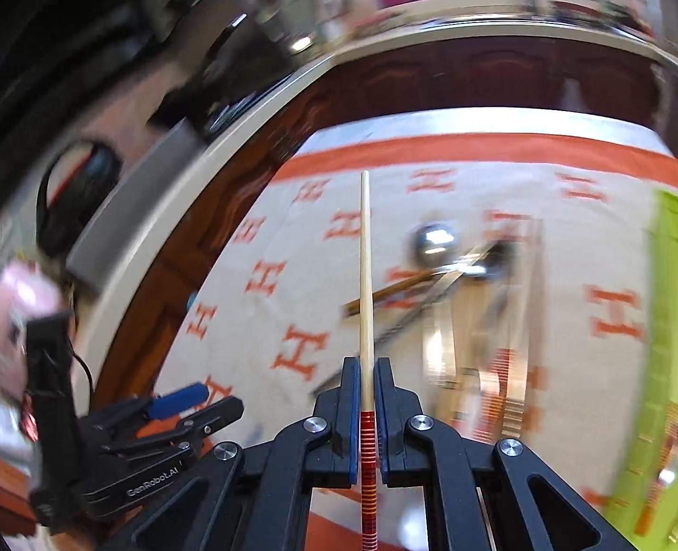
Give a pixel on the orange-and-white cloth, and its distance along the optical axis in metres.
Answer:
(303, 256), 0.317 metres

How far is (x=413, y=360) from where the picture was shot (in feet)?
0.640

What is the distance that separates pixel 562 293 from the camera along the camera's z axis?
169 millimetres

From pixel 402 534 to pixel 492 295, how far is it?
0.181 meters

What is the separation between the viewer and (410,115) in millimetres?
443

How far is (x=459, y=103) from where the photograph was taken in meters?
0.745

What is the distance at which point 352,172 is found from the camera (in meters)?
0.381

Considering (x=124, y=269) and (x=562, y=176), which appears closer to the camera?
(x=562, y=176)

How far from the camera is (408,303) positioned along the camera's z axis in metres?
0.225

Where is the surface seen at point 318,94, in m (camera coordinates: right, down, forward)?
(-0.073, -0.551, 0.754)

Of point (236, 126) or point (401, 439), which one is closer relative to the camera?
point (401, 439)

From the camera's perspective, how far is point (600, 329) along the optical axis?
5.47 inches

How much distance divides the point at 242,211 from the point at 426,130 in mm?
397

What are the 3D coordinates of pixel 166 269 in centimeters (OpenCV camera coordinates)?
(-30.2, -1.6, 43.9)

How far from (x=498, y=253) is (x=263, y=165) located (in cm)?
55.8

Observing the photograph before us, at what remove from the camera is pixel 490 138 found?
31.1 centimetres

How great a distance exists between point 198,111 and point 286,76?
0.307 m

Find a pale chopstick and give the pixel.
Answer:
(365,275)

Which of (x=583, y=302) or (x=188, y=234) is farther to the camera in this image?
(x=188, y=234)
